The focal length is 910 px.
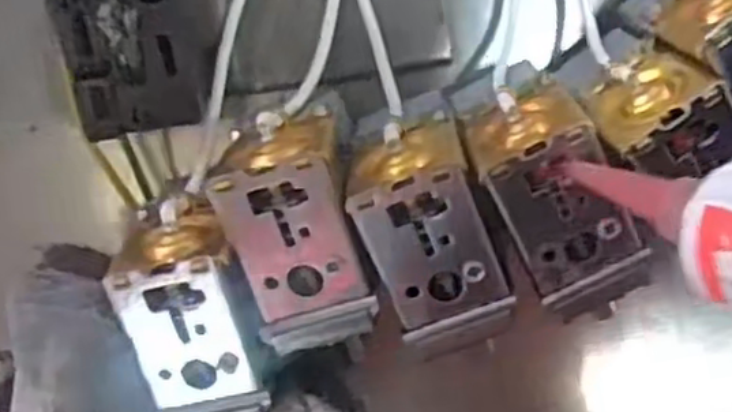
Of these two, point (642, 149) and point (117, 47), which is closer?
point (642, 149)

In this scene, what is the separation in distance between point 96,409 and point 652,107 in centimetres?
12.2

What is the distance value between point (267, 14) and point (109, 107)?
0.173 ft

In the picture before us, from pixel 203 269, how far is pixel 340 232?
1.03 inches

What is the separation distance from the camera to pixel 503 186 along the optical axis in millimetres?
172

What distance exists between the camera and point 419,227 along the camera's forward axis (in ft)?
0.570

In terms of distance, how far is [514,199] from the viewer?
0.173 metres

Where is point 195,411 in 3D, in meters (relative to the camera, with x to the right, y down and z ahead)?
(-0.034, 0.041, 0.182)

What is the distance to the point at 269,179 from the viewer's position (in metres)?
0.171

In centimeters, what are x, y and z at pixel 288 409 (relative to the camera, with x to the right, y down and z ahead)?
(-1.6, 4.2, 18.8)

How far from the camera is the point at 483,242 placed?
17.6cm

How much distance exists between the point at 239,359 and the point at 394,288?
0.110 feet

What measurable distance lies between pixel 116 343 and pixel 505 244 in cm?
7.7

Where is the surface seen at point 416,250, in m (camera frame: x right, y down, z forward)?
(0.010, 0.009, 0.176)

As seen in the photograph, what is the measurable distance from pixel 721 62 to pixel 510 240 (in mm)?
52

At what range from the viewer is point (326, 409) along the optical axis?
19.0 cm

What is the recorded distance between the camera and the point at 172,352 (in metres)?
0.179

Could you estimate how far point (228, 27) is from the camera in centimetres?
20.9

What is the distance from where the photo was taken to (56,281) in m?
0.182
